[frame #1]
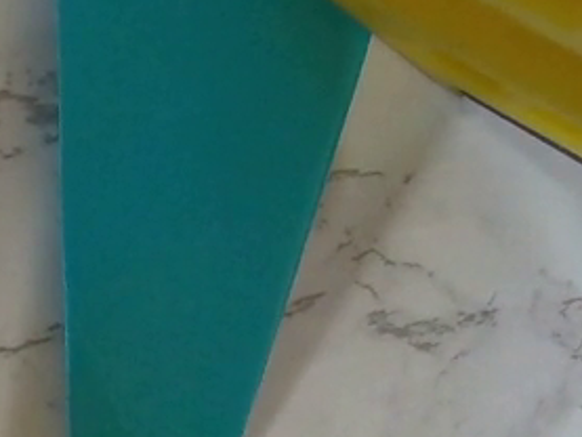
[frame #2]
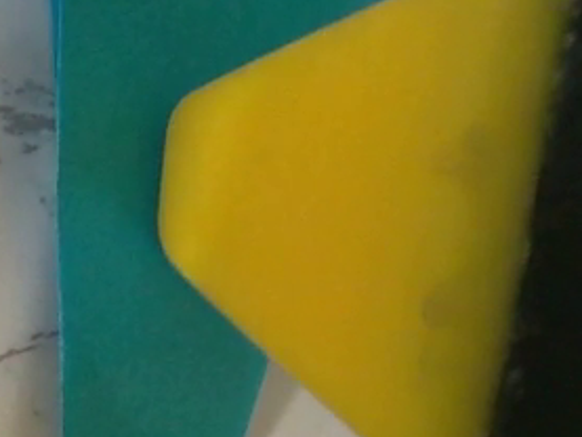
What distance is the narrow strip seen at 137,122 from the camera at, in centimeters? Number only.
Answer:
8.2
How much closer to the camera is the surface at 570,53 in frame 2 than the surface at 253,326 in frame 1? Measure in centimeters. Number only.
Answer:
4.7
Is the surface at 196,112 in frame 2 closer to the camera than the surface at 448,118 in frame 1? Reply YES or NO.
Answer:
YES
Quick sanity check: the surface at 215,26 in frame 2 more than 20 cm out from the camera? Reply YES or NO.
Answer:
NO
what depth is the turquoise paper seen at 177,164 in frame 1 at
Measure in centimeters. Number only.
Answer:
8.6
